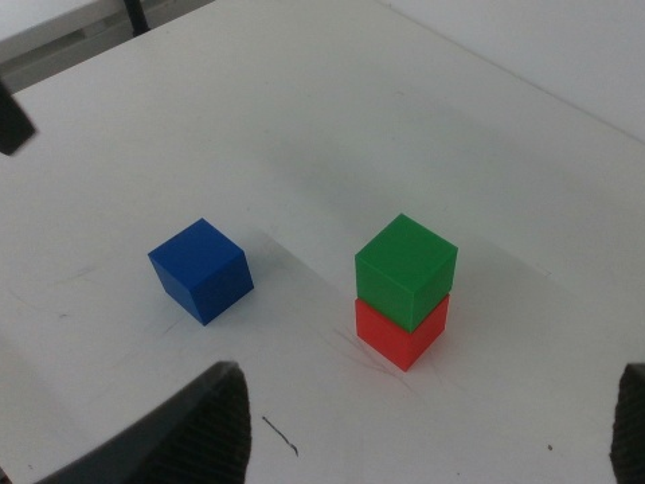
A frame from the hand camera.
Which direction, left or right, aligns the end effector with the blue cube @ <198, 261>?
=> left
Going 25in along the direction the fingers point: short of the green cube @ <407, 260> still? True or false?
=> false
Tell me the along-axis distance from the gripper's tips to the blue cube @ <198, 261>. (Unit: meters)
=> 0.322
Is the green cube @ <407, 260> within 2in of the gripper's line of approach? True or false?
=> false
